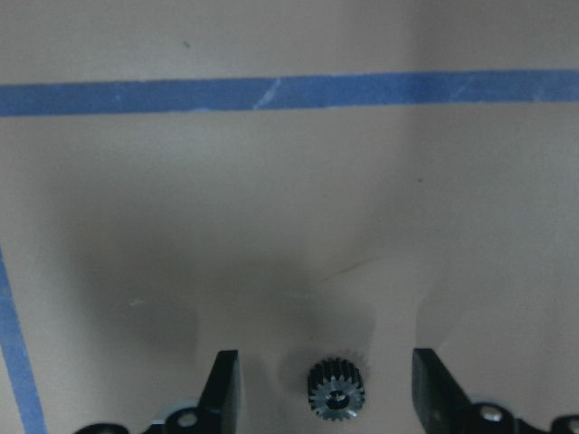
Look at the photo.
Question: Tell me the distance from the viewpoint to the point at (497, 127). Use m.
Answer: About 0.138 metres

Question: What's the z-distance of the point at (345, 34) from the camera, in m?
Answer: About 0.130 metres

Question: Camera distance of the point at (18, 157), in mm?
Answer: About 141 millimetres

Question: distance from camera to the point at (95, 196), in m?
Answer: About 0.145 metres

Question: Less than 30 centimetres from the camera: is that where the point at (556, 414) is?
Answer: Yes

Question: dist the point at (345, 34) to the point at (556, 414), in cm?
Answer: About 17.4 centimetres

